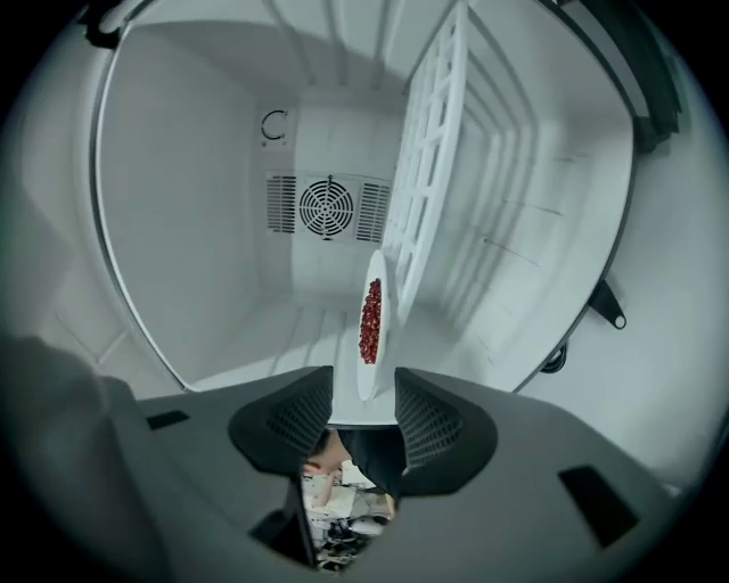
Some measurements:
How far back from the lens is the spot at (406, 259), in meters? The estimated depth of the spot at (406, 259) from the camera is 0.115 meters.
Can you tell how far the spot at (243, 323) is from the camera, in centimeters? In camera coordinates, the spot at (243, 323) has a depth of 24.3 centimeters.
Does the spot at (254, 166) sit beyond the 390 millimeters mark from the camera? no
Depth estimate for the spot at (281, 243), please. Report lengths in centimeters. Measured from the camera, the spot at (281, 243) is 27.1 centimeters away.
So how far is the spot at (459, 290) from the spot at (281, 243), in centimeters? A string stretched from the spot at (459, 290) to the spot at (281, 243) would measure 32.5 centimeters.
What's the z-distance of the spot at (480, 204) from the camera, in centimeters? Seen from the camera, the spot at (480, 204) lies at a depth of 23.6 centimeters.
